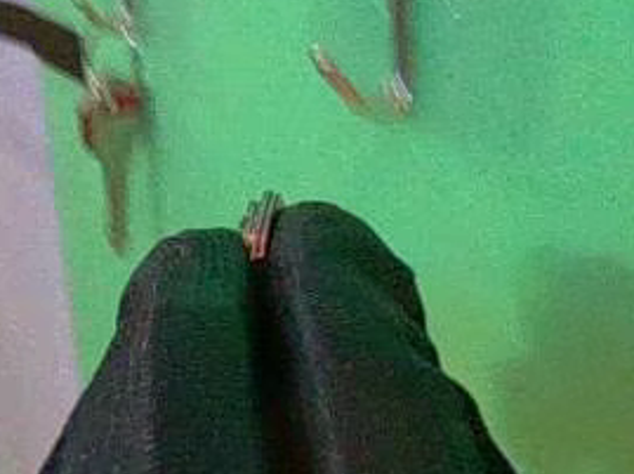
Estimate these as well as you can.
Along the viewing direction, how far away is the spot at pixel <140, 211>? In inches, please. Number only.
11.2
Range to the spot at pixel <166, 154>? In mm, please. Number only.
255
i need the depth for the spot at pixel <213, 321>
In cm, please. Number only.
7.7
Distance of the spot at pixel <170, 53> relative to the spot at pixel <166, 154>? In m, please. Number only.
0.031
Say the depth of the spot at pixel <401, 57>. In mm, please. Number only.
156
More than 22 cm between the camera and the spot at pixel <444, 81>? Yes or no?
No
